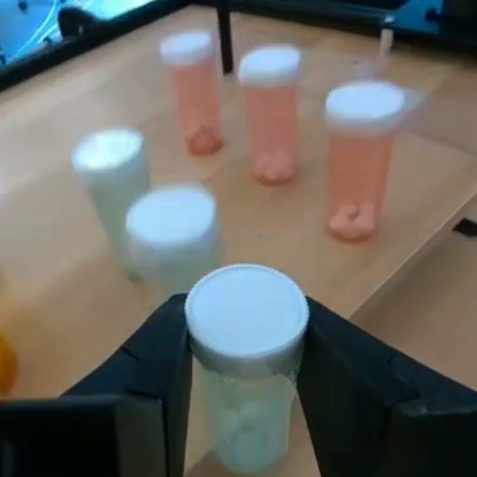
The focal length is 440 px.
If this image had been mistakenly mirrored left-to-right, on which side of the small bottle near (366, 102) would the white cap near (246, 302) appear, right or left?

Right

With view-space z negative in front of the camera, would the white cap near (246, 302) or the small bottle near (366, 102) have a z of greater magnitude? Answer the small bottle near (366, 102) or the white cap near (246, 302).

The small bottle

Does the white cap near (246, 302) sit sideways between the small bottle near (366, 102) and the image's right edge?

No

